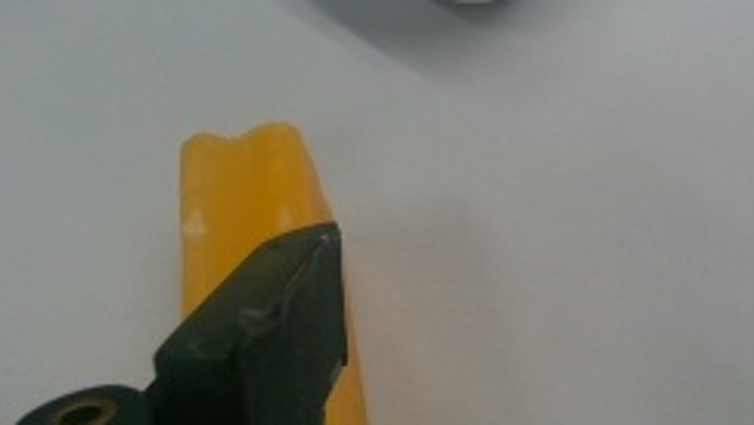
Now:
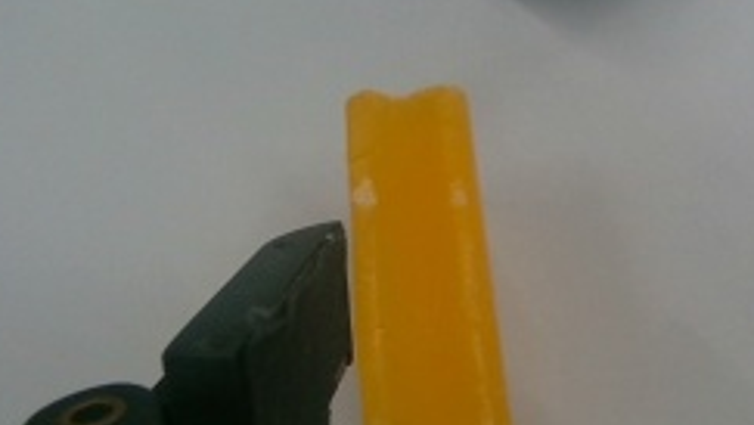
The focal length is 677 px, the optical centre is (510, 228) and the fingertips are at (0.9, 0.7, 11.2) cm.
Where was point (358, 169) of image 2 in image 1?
[189, 203]
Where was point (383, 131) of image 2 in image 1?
[214, 168]
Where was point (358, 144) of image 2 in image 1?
[190, 182]
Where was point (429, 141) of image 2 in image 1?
[259, 172]
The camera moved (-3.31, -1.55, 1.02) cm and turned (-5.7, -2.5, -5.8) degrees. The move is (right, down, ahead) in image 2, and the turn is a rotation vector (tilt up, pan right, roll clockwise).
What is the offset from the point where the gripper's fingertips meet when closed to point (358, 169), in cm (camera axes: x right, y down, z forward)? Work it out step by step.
In image 1: (189, 203)
Lens distortion: small
With the camera's turn undone = (189, 203) rotated by (5.7, 2.5, 5.8) degrees = (229, 106)
Shift in x = 229 - 358 = -129 px
Pixels from centre = 229 - 510 = -281 px
Depth = (focal length * move right - pixels from centre * move ahead) / shift = (677 * (-3.31) - (-281) * 1.02) / (-129) = (-2240.87 - (-286.62)) / (-129) = -1954.25 / (-129) = 15.1 cm
Right of the camera = (x - centre x) * depth / focal length = (358 - 510) * 15.1 / 677 = -3.4 cm
Down from the camera = (y - centre y) * depth / focal length = (169 - 228) * 15.1 / 677 = -1.3 cm
From the fingertips = (right, down, depth) - fingertips = (-3.4, -1.3, 15.1) - (0.9, 0.7, 11.2) = (-4.3, -2.0, 3.9) cm
If I closed now, would that point be between the fingertips? no
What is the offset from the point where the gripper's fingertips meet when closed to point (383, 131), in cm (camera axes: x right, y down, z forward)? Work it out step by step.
In image 1: (214, 168)
Lens distortion: small
With the camera's turn undone = (214, 168) rotated by (5.7, 2.5, 5.8) degrees = (255, 73)
Shift in x = 255 - 383 = -128 px
Pixels from centre = 255 - 510 = -255 px
Depth = (focal length * move right - pixels from centre * move ahead) / shift = (677 * (-3.31) - (-255) * 1.02) / (-128) = (-2240.87 - (-260.1)) / (-128) = -1980.77 / (-128) = 15.5 cm
Right of the camera = (x - centre x) * depth / focal length = (383 - 510) * 15.5 / 677 = -2.9 cm
Down from the camera = (y - centre y) * depth / focal length = (131 - 228) * 15.5 / 677 = -2.2 cm
From the fingertips = (right, down, depth) - fingertips = (-2.9, -2.2, 15.5) - (0.9, 0.7, 11.2) = (-3.8, -2.9, 4.3) cm
If I closed now, would that point be between the fingertips? no
